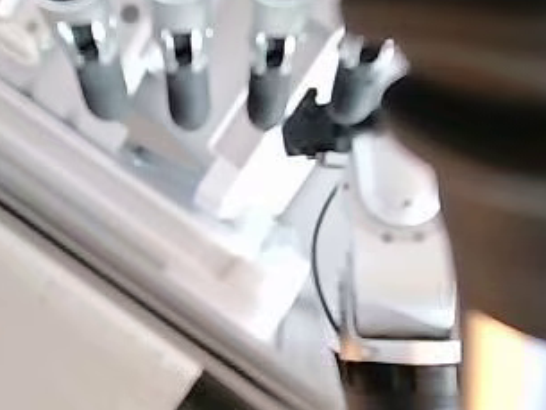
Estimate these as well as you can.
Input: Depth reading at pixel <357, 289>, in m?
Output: ~0.272 meters
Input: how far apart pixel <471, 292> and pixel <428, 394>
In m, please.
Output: ~0.201 meters
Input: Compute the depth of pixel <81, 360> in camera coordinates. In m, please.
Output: ~0.126 meters
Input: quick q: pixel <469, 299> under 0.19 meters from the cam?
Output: Yep
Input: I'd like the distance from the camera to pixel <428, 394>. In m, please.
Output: ~0.264 meters
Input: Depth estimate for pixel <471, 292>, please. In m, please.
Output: ~0.085 meters
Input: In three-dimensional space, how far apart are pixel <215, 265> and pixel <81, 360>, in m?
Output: ~0.052 meters
